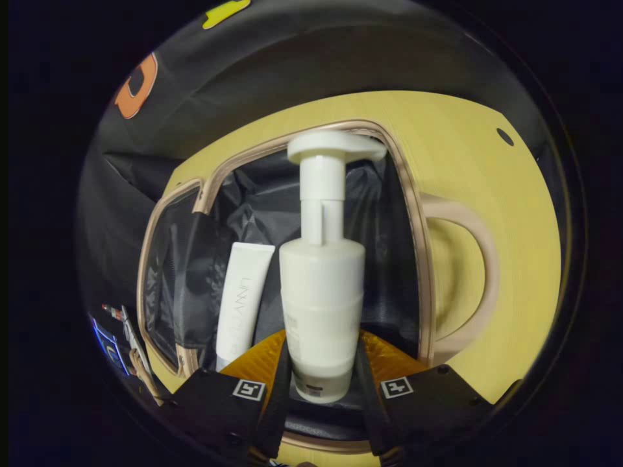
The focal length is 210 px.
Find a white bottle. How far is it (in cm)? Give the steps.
Position in the image: (321, 258)
Endpoints: (280, 260), (363, 272)
Size in pixels = sqrt((363 - 280)**2 + (272 - 260)**2) = 84 px
True size ~ 3.7 cm
Depth = focal length * true size / size in pixels = 210 * 3.7 / 84 = 9.2 cm
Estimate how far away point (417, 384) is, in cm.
6.6
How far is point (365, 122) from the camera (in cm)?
16.7
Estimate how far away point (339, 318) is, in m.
0.093
